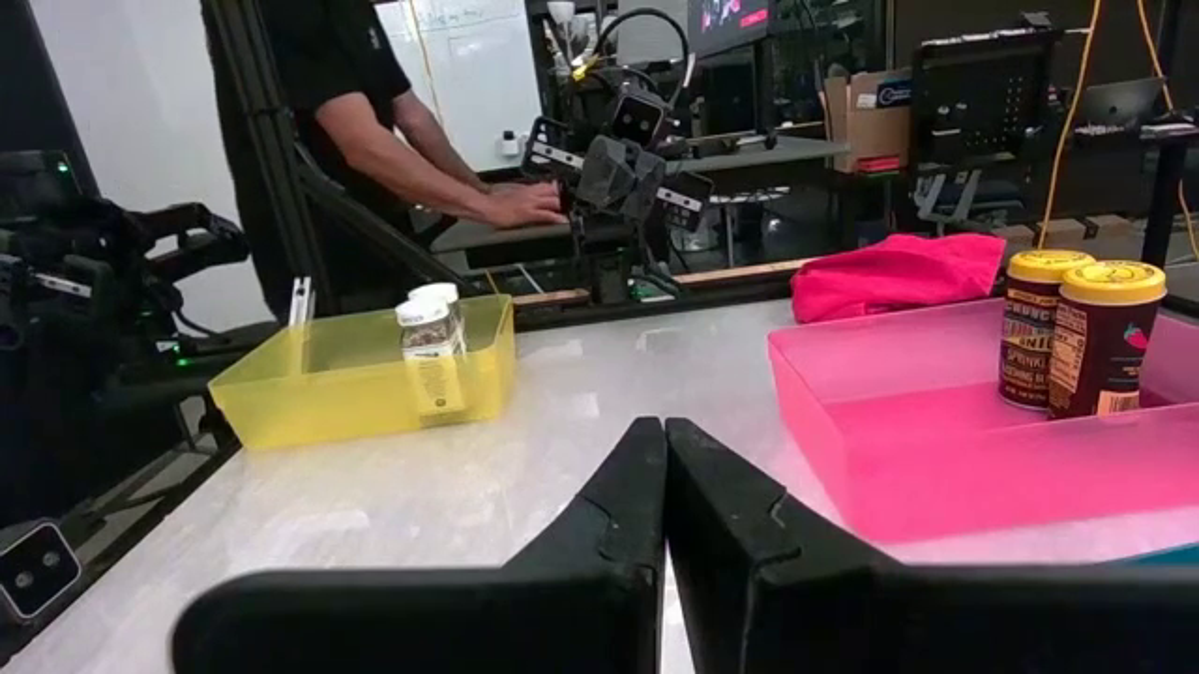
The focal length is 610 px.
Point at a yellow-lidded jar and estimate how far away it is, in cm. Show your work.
Location: (1038, 268)
Edge pixels: (1007, 399), (1055, 249)
Span in pixels = √((1055 - 1007)² + (399 - 249)²) = 157 px
Physical span ≈ 11.2 cm
Depth = focal length · physical span / span in pixels = 610 · 11.2 / 157 = 43.5 cm
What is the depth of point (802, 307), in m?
0.661
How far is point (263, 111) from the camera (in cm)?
67.0
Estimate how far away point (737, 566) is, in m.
0.064
